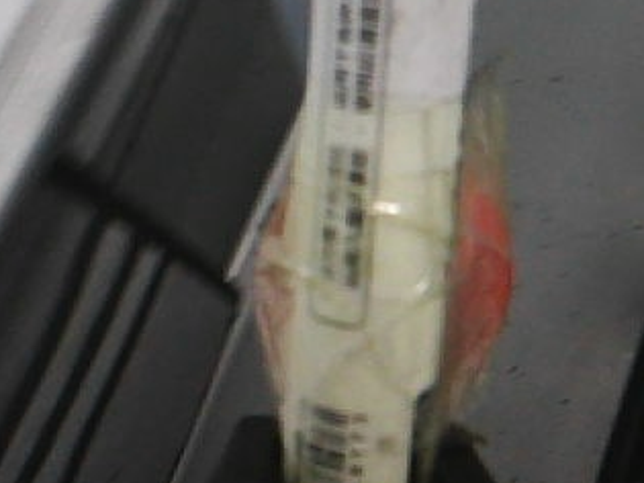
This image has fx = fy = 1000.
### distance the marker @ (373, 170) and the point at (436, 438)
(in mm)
30

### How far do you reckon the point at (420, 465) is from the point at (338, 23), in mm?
44

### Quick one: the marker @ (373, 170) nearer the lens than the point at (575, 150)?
Yep.

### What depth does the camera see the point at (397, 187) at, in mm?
89

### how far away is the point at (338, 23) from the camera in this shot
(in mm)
87

